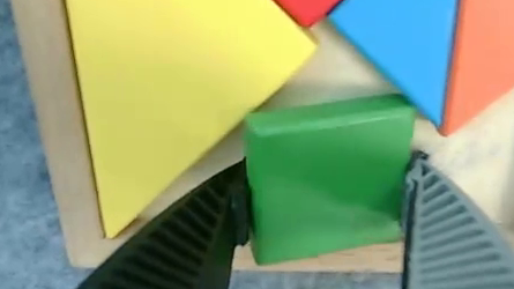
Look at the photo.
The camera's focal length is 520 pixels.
Query: is the green square thinner than 8cm across
(yes/no)
Result: Yes.
Query: Report the depth value at the wooden tray. (in centimeters) Tell me briefly.
Result: About 10.1cm from the camera.
